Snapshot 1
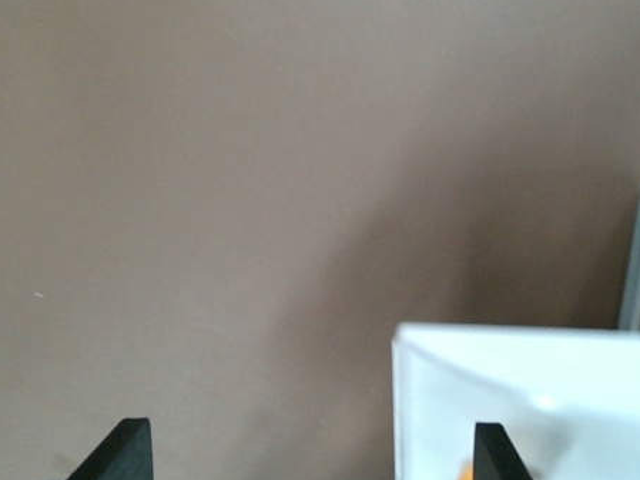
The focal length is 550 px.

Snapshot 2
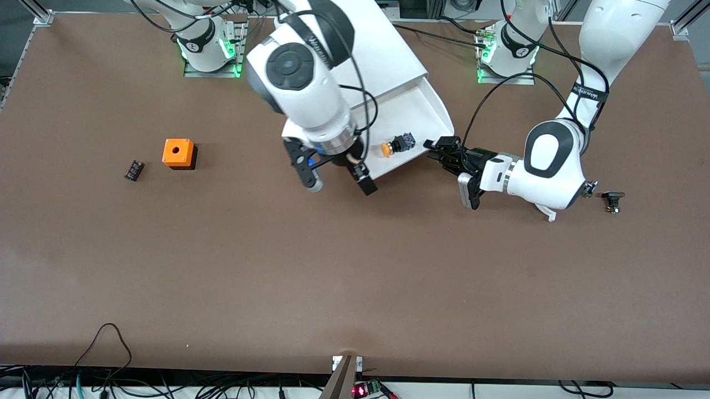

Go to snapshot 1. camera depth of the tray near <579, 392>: 21.3 centimeters
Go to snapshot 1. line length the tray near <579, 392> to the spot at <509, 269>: 24.1 centimeters
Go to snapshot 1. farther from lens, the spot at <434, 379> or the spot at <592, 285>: The spot at <592, 285>
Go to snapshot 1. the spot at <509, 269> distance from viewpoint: 44.5 centimeters
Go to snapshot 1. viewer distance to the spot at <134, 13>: 43.8 centimeters
